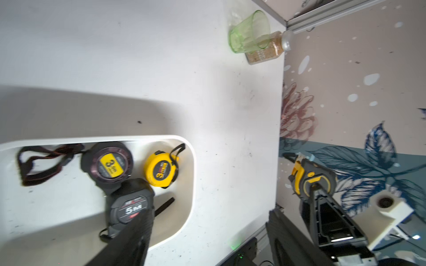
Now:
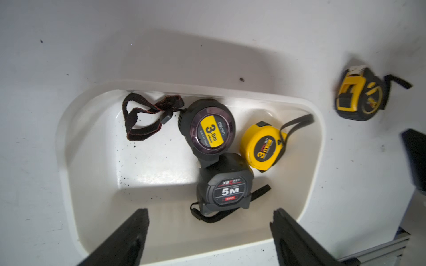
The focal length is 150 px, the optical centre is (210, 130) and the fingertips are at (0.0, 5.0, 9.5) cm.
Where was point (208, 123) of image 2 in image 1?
[107, 159]
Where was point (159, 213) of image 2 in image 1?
[63, 251]
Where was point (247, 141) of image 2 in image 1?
[146, 167]
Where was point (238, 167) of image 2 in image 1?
[138, 188]
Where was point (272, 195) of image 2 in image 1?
[176, 205]
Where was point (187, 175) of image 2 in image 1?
[95, 206]
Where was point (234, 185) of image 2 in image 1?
[136, 203]
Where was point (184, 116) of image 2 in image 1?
[85, 157]
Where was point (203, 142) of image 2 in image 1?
[103, 175]
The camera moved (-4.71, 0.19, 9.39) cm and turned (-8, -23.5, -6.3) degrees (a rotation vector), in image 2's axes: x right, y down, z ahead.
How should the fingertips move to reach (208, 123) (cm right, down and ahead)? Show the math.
In image 1: (107, 159)
Lens distortion: small
With the camera's turn undone = (107, 159) rotated by (8, 23.5, 6.3) degrees = (181, 128)
Shift in x = 181 - 208 = -27 px
Pixels from centre = 181 - 210 = -29 px
Depth = (focal length * move right - pixels from centre * move ahead) / shift = (150 * (-4.71) - (-29) * 9.39) / (-27) = (-706.5 - (-272.31)) / (-27) = -434.19 / (-27) = 16.1 cm
Right of the camera = (x - centre x) * depth / focal length = (208 - 210) * 16.1 / 150 = -0.2 cm
Down from the camera = (y - centre y) * depth / focal length = (123 - 130) * 16.1 / 150 = -0.8 cm
Offset = (right, down, depth) - fingertips = (-0.2, -0.8, 16.1) - (0.0, 5.0, 9.5) = (-0.2, -5.8, 6.6) cm
Between the fingers? no
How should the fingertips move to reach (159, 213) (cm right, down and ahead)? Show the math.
In image 1: (63, 251)
Lens distortion: small, but non-square pixels can throw off triangulation
Depth by eye: about 18.8 cm
Right of the camera: about -6.4 cm
Down from the camera: about 9.8 cm
Offset = (right, down, depth) - fingertips = (-6.4, 9.8, 18.8) - (0.0, 5.0, 9.5) = (-6.4, 4.8, 9.3) cm
Between the fingers? no
